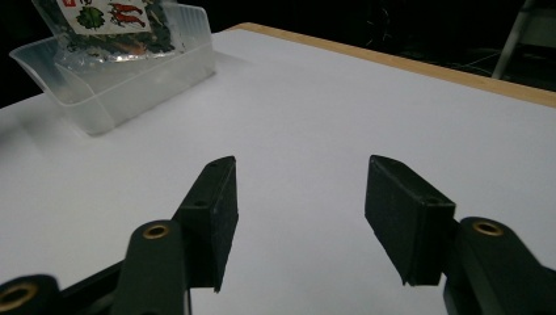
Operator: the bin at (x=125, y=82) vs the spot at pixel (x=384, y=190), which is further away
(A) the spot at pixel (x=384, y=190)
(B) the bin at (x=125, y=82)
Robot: B
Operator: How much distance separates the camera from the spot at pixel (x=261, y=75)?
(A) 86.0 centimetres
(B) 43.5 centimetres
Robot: B
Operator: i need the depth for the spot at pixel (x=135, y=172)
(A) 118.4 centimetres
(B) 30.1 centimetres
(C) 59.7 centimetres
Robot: B
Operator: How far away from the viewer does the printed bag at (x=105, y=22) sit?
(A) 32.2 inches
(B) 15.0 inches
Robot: B
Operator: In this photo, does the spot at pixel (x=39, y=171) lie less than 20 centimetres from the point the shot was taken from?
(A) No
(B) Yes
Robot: A
